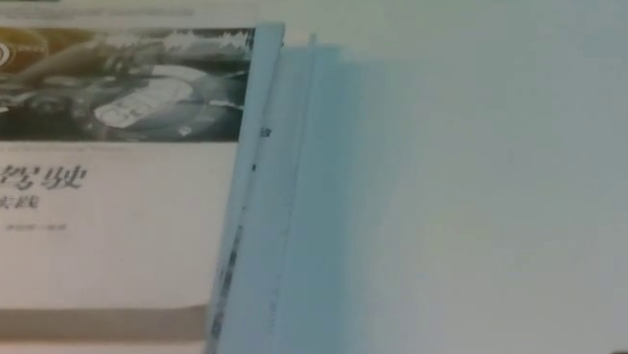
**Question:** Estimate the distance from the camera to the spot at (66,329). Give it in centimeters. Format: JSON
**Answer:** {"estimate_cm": 26.4}

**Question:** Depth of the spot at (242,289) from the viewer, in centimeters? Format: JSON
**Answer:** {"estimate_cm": 31.2}

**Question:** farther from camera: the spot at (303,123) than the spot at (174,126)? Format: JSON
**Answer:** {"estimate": true}

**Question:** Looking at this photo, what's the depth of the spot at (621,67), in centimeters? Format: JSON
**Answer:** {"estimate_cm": 44.2}

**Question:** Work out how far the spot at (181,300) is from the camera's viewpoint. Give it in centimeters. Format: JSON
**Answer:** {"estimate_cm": 26.4}

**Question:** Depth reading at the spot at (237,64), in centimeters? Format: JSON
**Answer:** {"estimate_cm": 38.1}

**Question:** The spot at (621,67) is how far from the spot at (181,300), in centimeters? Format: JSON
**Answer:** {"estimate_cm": 28.4}

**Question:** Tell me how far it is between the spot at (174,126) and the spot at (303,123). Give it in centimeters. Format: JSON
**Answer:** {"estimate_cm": 7.8}

